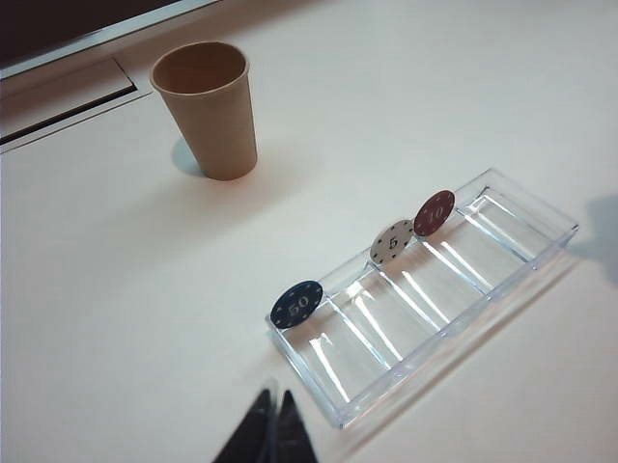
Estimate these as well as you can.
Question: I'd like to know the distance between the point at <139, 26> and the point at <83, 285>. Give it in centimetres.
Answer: 41.3 cm

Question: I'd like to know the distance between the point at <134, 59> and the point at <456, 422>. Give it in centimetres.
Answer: 52.3 cm

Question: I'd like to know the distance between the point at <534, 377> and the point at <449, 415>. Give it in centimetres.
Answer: 5.6 cm

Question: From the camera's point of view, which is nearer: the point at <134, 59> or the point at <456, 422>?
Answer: the point at <456, 422>

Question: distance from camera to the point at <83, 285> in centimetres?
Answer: 32.9 cm

